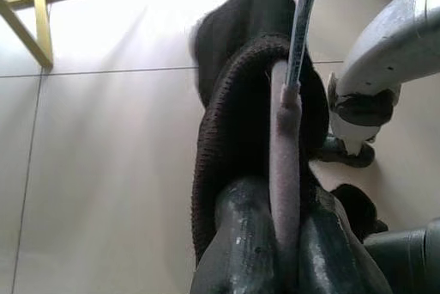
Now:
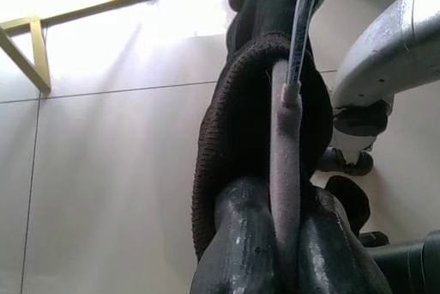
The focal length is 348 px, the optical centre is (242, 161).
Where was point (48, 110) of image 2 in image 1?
[49, 86]
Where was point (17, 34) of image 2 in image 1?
[21, 8]
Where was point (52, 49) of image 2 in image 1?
[55, 25]
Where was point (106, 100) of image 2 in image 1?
[109, 79]
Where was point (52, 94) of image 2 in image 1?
[54, 70]
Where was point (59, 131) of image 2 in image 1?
[60, 109]
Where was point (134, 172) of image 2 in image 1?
[134, 152]
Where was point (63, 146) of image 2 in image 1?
[64, 123]
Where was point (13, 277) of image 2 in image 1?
[8, 252]
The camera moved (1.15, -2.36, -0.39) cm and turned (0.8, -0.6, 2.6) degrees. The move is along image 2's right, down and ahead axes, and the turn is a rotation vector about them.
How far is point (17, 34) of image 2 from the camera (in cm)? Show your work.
Match in image 1: (21, 8)
Lens distortion: small
Without the rotation = (21, 8) rotated by (-0.8, 0.6, -2.6) degrees = (21, 25)
Shift in y = 25 − 34 = -9 px, too small to triangulate
Estimated depth ≈ 94.1 cm
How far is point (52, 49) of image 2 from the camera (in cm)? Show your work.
Match in image 1: (55, 25)
Lens distortion: small
Without the rotation = (55, 25) rotated by (-0.8, 0.6, -2.6) degrees = (55, 40)
Shift in y = 40 − 49 = -9 px, too small to triangulate
Estimated depth ≈ 92.9 cm
